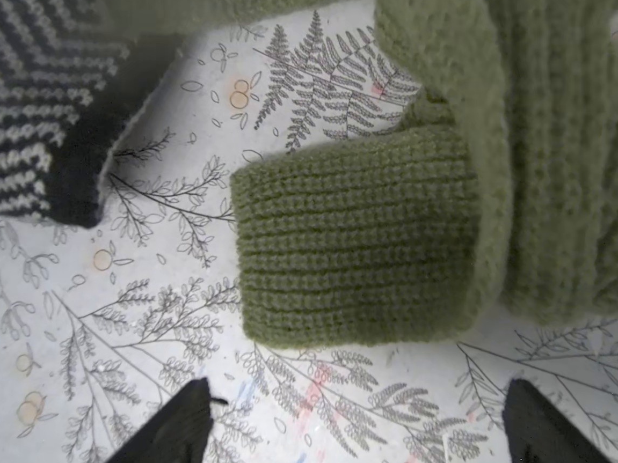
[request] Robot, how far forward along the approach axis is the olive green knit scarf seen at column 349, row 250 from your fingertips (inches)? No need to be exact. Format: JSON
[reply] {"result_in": 2}
